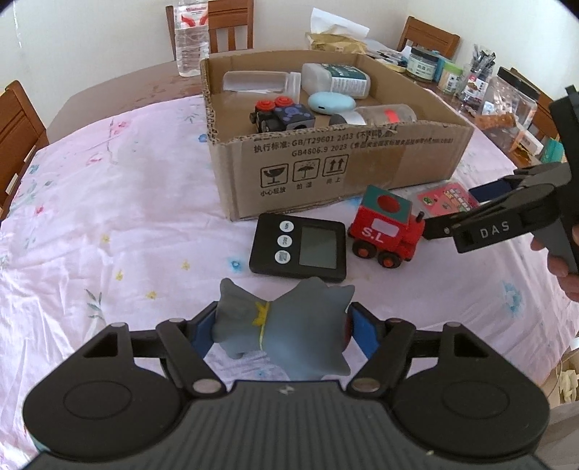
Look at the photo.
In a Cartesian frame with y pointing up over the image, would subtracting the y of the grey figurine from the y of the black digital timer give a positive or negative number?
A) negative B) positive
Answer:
B)
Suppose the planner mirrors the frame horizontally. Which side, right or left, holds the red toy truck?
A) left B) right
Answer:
A)
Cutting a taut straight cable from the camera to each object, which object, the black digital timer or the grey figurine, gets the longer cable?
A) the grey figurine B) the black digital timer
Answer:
B)
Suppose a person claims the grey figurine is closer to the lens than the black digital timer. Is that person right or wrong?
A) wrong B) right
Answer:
B)
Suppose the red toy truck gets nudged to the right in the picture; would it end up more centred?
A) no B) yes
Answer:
A)
